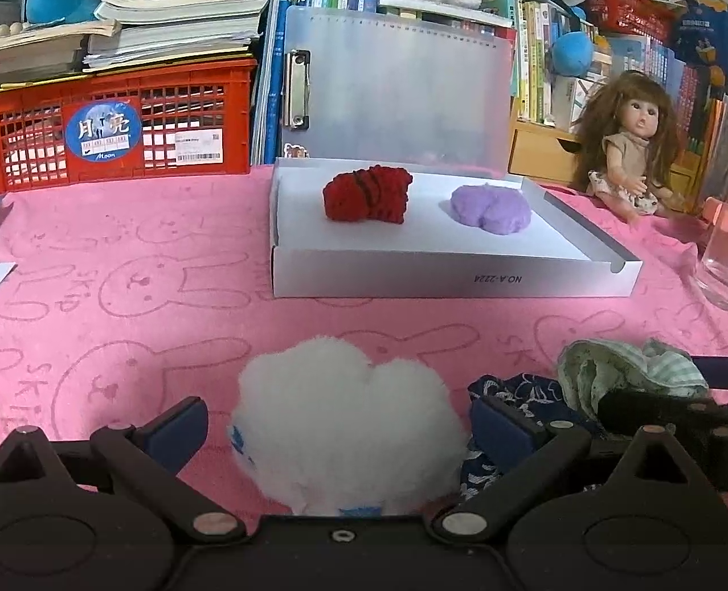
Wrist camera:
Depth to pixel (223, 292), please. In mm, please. around 262 mm
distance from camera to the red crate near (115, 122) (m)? around 0.424 m
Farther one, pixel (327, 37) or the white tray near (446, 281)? pixel (327, 37)
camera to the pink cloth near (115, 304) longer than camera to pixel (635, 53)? no
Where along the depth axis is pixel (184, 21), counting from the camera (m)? around 0.377 m
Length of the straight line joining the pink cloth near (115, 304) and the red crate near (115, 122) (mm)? around 322 mm
